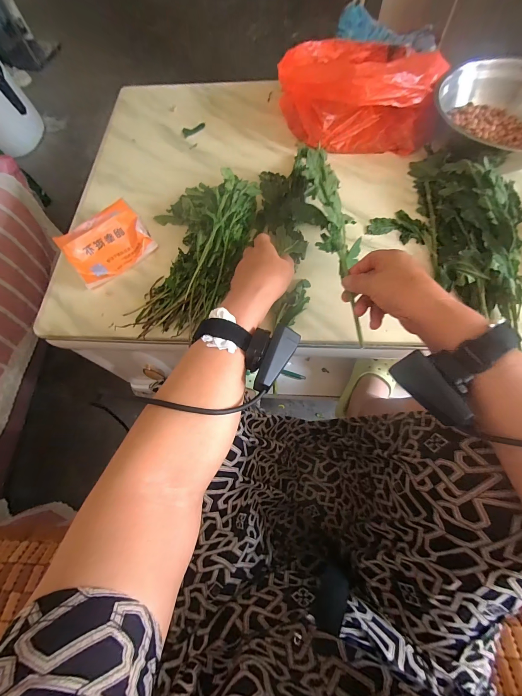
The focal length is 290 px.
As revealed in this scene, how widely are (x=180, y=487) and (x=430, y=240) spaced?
49.9cm

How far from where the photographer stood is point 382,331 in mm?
424

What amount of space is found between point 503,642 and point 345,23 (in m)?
1.65

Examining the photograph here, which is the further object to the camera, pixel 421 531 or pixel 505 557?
pixel 421 531

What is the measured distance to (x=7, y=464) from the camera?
80.4cm

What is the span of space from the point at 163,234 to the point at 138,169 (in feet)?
0.57

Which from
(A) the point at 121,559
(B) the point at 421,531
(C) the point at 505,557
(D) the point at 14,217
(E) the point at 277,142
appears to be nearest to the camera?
(A) the point at 121,559

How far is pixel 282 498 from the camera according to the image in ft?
1.47

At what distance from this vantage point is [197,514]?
256 mm

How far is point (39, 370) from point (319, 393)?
874 millimetres

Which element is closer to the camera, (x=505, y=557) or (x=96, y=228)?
(x=505, y=557)

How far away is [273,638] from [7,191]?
45.71 inches

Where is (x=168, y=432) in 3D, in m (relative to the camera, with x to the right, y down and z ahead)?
(-0.076, 0.069, 0.241)

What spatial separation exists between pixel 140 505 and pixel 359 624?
281 mm

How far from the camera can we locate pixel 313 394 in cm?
76.9

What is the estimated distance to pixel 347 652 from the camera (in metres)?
0.25

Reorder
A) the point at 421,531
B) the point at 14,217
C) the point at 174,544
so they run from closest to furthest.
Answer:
the point at 174,544 → the point at 421,531 → the point at 14,217

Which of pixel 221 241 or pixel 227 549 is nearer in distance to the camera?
pixel 227 549

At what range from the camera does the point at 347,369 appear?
0.78 metres

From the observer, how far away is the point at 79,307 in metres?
0.47

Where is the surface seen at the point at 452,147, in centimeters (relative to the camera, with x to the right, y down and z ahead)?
(33.8, -35.3, 51.5)

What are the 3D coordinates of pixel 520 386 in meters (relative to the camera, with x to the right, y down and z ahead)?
(0.206, 0.030, 0.232)

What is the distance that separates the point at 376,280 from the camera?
32.2 cm
